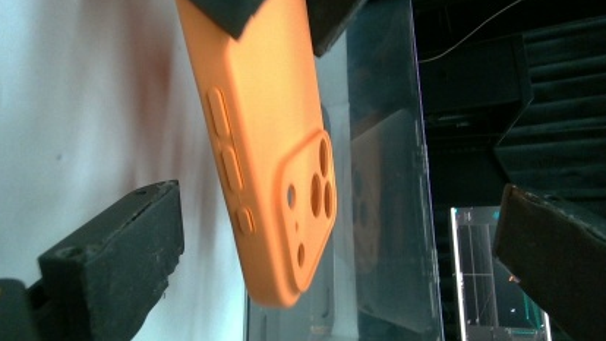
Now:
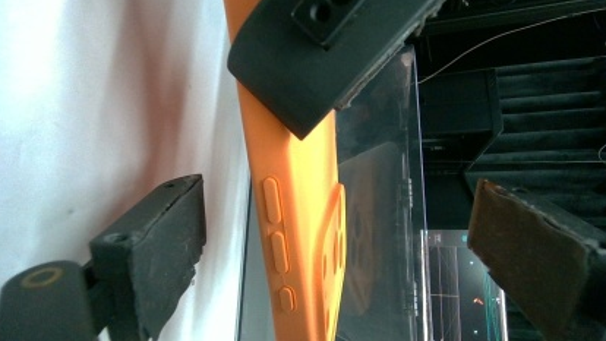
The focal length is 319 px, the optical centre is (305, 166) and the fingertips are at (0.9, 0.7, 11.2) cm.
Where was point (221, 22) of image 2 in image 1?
out of view
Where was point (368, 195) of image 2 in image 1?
[373, 158]
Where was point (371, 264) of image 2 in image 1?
[377, 223]
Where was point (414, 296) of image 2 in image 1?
[434, 263]
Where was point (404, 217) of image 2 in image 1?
[420, 185]
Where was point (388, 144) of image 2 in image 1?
[400, 111]
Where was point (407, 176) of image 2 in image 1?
[422, 142]
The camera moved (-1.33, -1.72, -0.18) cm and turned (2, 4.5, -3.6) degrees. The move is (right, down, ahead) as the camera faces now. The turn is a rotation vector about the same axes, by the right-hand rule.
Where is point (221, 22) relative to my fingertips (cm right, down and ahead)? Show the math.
Match in image 1: out of view, so can't triangulate
Estimated depth ≈ 17.0 cm
Right of the camera = (x − centre x) × depth ÷ focal length = (221 − 305) × 17.0 ÷ 319 = -4.5 cm
Down from the camera = (y − centre y) × depth ÷ focal length = (22 − 166) × 17.0 ÷ 319 = -7.7 cm
Offset = (right, down, depth) − fingertips = (-4.5, -7.7, 17.0) − (0.9, 0.7, 11.2) = (-5.4, -8.4, 5.8) cm
Would the fingertips close on that exact spot? no
